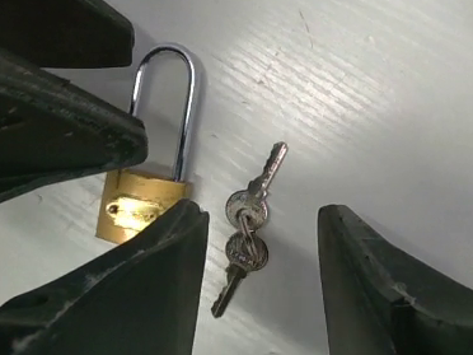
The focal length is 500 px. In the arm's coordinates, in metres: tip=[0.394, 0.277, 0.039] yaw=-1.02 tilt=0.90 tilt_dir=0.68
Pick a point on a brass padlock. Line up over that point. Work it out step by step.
Brass padlock: pixel (137, 197)
Where the gripper would land: (275, 203)
Offset right in the picture ≈ -0.047 m
Offset up in the picture ≈ 0.002 m
Picture right, in the arm's axes = (cos(yaw), sin(yaw)) = (cos(-1.02), sin(-1.02)) = (0.523, -0.852)
Picture up, in the arm's axes = (-sin(yaw), cos(yaw)) = (0.852, 0.523)
Move = offset right * picture right + offset up * picture up = -0.047 * (0.523, -0.852) + 0.002 * (0.852, 0.523) = (-0.023, 0.041) m
Goal = tip + move = (0.394, 0.277) + (-0.023, 0.041) = (0.371, 0.318) m
Distance to move = sqrt((-0.023)^2 + 0.041^2) = 0.047 m
Lined up to begin with (within 0.02 m)? 0.047 >= 0.02, so no
